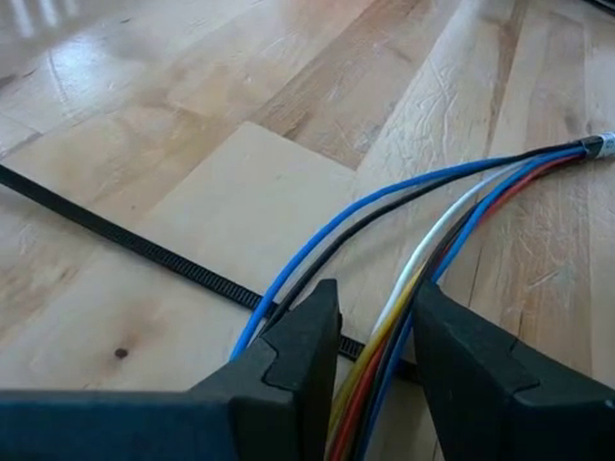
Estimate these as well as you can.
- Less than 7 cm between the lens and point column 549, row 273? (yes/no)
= no
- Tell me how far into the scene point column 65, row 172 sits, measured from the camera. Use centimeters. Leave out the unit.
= 14.4
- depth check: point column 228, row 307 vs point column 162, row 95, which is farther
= point column 162, row 95
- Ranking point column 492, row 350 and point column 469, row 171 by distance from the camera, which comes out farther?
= point column 469, row 171
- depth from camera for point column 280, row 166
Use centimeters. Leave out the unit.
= 16.4
